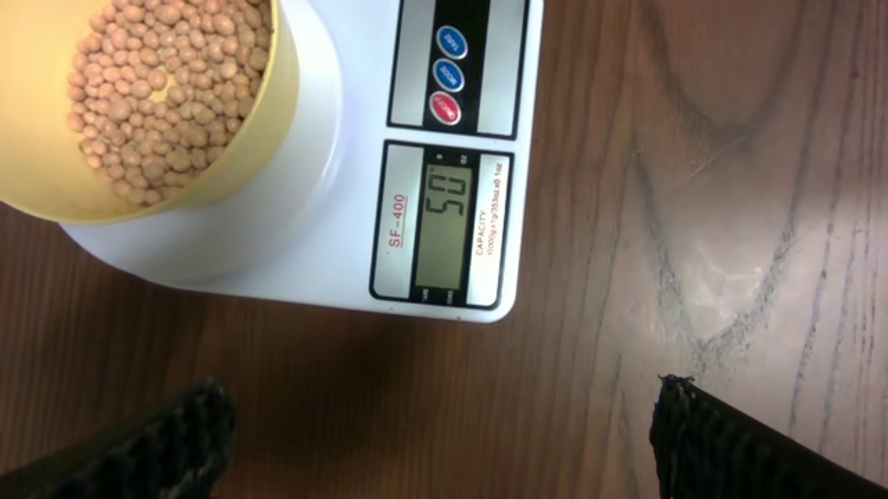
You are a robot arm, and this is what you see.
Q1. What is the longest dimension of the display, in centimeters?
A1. Roughly 5.2 centimeters.

